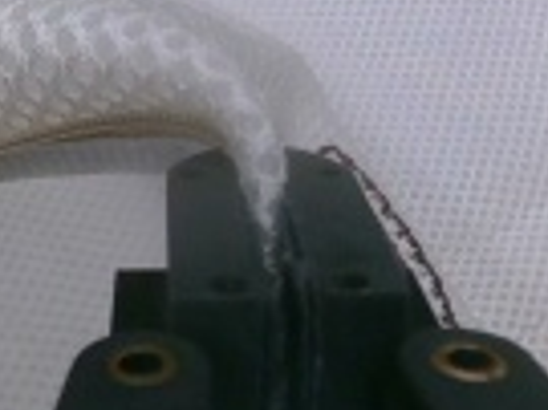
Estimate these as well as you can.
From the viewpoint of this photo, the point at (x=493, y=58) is two hundred eighty-nine millimetres away.
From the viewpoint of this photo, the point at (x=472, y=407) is sixty-seven millimetres away.
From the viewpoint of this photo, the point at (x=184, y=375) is seventy millimetres away.
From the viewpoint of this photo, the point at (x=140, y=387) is sixty-eight millimetres away.
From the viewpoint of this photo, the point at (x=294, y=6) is two hundred ninety-three millimetres away.
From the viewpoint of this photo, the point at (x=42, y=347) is two hundred sixteen millimetres away.
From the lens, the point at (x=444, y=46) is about two hundred ninety millimetres away.
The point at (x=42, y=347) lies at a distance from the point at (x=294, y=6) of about one hundred forty-three millimetres.
